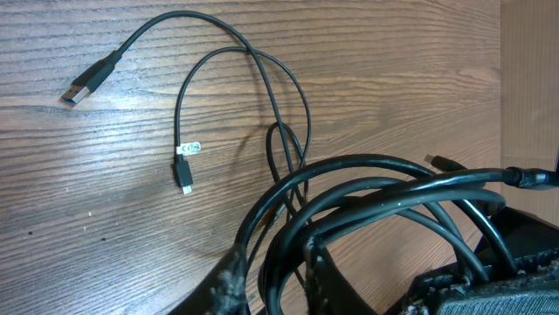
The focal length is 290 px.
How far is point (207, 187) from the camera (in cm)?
25.7
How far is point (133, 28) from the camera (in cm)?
21.3
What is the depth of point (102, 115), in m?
0.204
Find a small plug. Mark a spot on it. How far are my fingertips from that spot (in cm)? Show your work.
Where the fingertips would meet: at (277, 258), depth ≈ 9.5 cm
Small plug: at (86, 83), depth ≈ 19.4 cm
Forward = object depth - fingertip depth = 19.4 - 9.5 = 9.9 cm
Right of the fingertips ≈ -13.3 cm
Down from the fingertips ≈ -8.5 cm
Total distance = sqrt(forward^2 + right^2 + down^2) = sqrt(9.9^2 + (-13.3)^2 + (-8.5)^2) = 18.6 cm
